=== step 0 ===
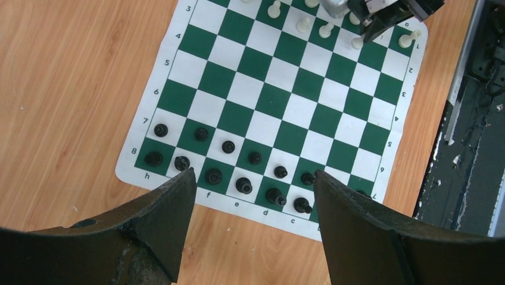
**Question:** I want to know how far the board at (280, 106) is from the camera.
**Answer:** around 12.9 in

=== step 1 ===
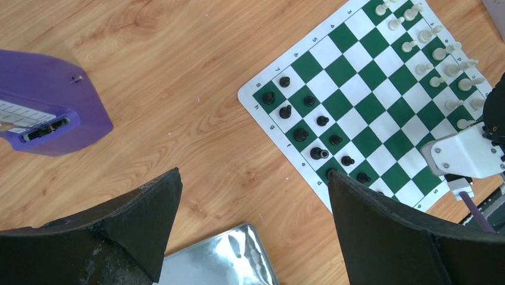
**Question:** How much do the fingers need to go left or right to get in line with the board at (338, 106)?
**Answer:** right by 4.9 in

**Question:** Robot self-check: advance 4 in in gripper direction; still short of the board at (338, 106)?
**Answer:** yes

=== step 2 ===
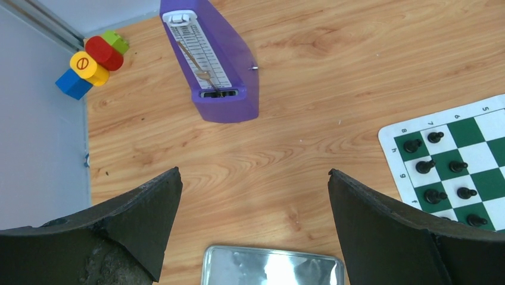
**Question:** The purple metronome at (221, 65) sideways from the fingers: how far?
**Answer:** left by 1.7 in

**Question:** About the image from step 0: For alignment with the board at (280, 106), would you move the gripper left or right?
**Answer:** right

